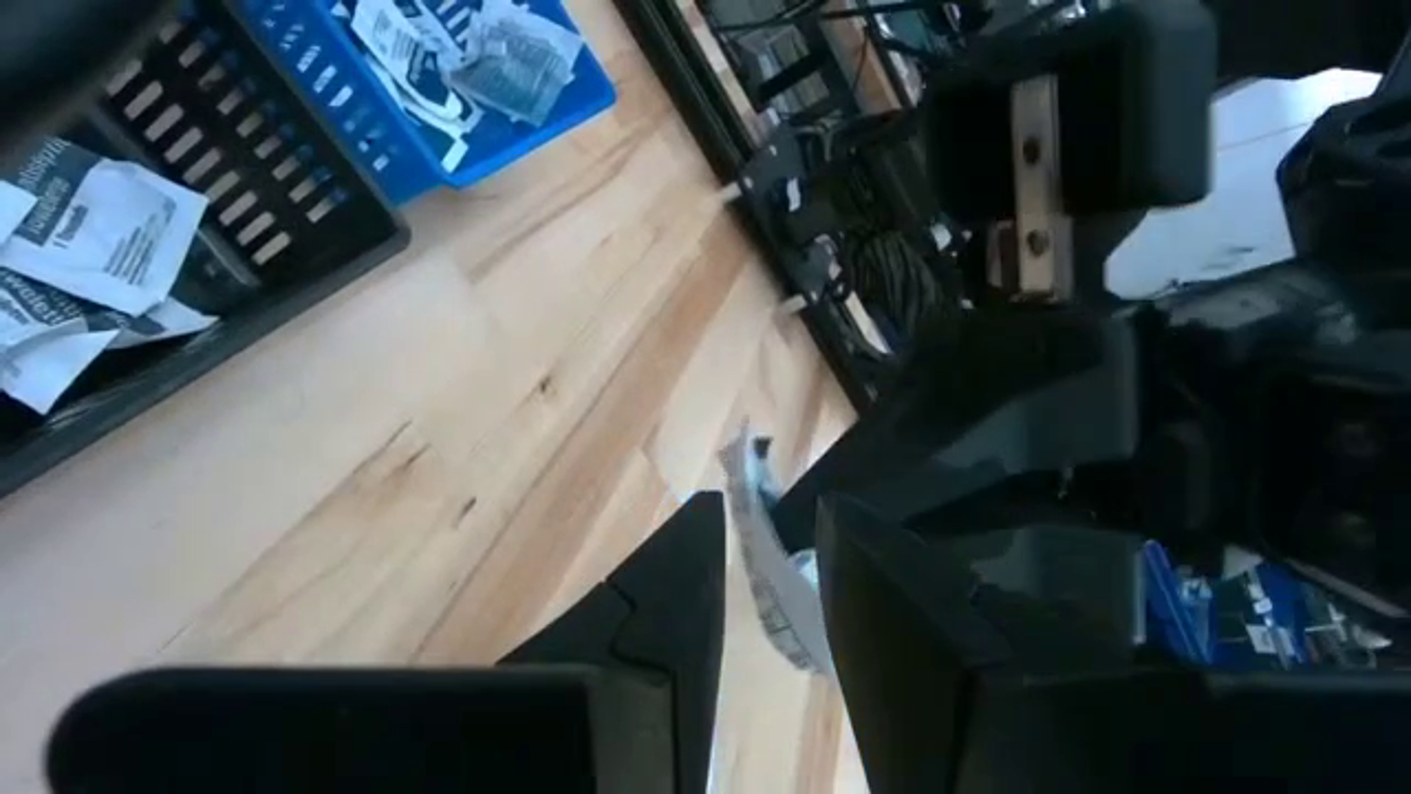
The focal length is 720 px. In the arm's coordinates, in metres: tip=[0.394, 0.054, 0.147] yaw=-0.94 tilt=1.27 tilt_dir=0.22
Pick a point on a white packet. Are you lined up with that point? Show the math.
White packet: pixel (100, 243)
Where the gripper would land if lowered vertically: (271, 728)
Offset right in the image ≈ -0.092 m
Offset up in the image ≈ 0.089 m
Image right, in the arm's axes = (cos(yaw), sin(yaw)) = (cos(-0.94), sin(-0.94)) = (0.590, -0.808)
Image up, in the arm's axes = (-sin(yaw), cos(yaw)) = (0.808, 0.590)
Move = offset right * image right + offset up * image up = -0.092 * (0.590, -0.808) + 0.089 * (0.808, 0.590) = (0.018, 0.127) m
New position = tip + move = (0.394, 0.054) + (0.018, 0.127) = (0.412, 0.181) m
Distance to move = sqrt(0.018^2 + 0.127^2) = 0.128 m
Lined up (within 0.02 m)? 0.128 >= 0.02, so no
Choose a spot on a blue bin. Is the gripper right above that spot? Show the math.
Blue bin: pixel (305, 36)
Where the gripper would land if lowered vertically: (271, 728)
Offset right in the image ≈ -0.089 m (measured in the arm's xy plane; from this camera angle, the point appears right of the landing spot)
Offset up in the image ≈ 0.165 m
Image right, in the arm's axes = (cos(yaw), sin(yaw)) = (cos(-0.94), sin(-0.94)) = (0.590, -0.808)
Image up, in the arm's axes = (-sin(yaw), cos(yaw)) = (0.808, 0.590)
Move = offset right * image right + offset up * image up = -0.089 * (0.590, -0.808) + 0.165 * (0.808, 0.590) = (0.081, 0.169) m
New position = tip + move = (0.394, 0.054) + (0.081, 0.169) = (0.475, 0.223) m
Distance to move = sqrt(0.081^2 + 0.169^2) = 0.187 m
Lined up (within 0.02 m)? 0.187 >= 0.02, so no
